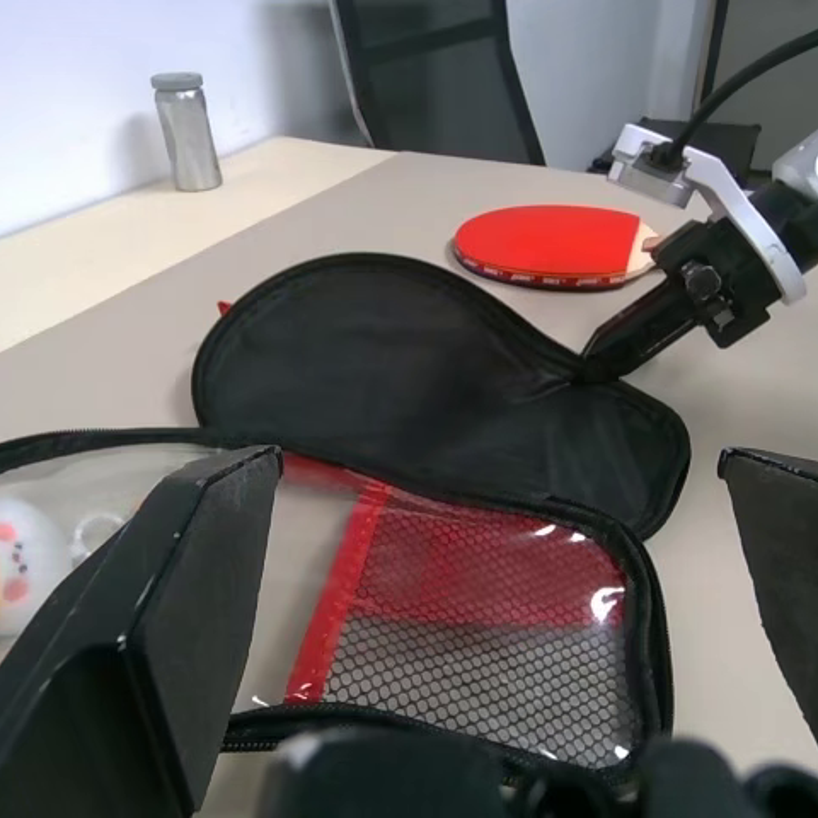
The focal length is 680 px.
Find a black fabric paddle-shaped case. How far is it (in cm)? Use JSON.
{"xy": [374, 362], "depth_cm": 38.5}
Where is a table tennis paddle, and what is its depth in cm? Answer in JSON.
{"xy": [525, 237], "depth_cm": 55.1}
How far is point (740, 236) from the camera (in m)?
0.297
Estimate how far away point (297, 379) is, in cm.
37.0
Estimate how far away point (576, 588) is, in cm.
24.9
